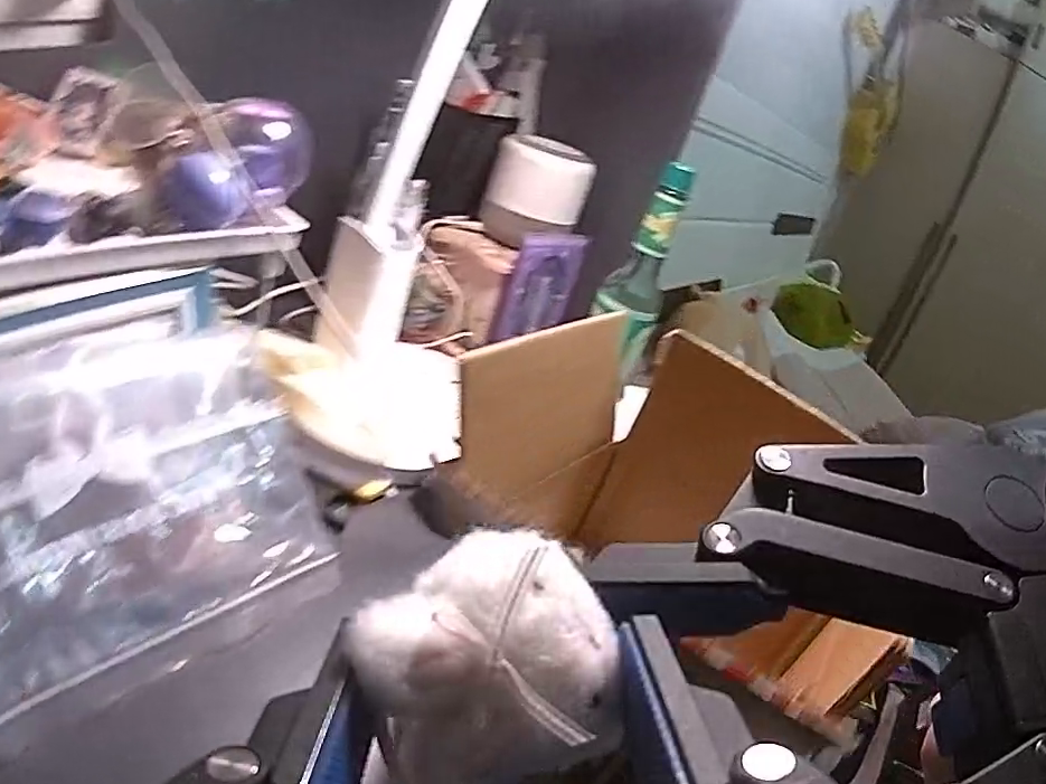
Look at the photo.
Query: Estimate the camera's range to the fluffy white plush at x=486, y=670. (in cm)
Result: approximately 10.2 centimetres
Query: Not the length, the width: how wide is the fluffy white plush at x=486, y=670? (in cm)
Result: approximately 4.1 centimetres
